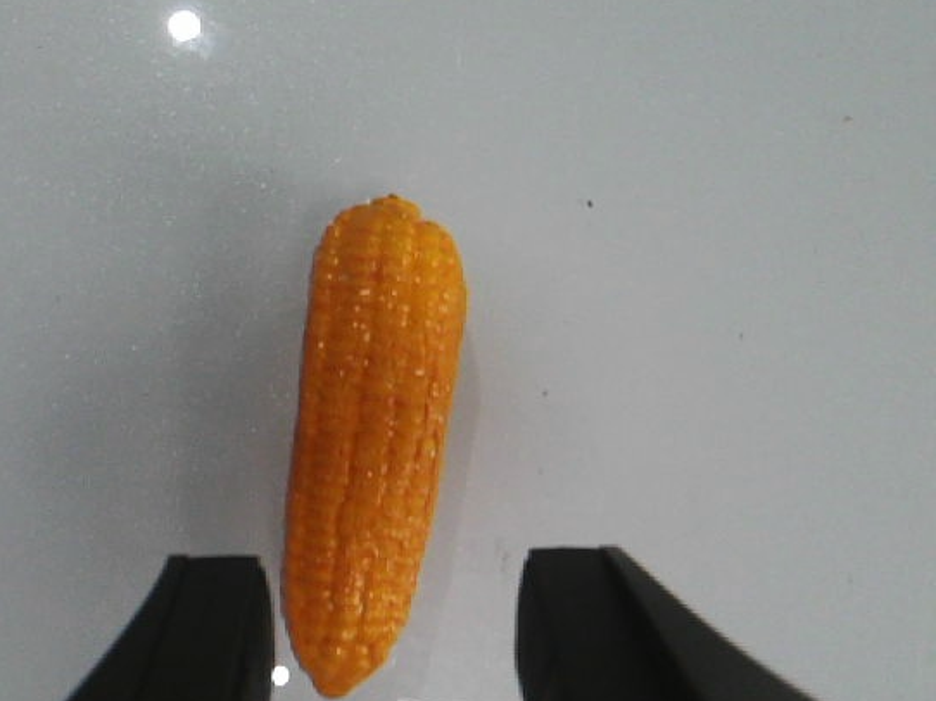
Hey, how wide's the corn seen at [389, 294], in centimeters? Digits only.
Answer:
4.1
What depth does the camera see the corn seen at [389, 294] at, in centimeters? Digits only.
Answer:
23.1
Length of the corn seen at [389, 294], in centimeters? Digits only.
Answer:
13.8
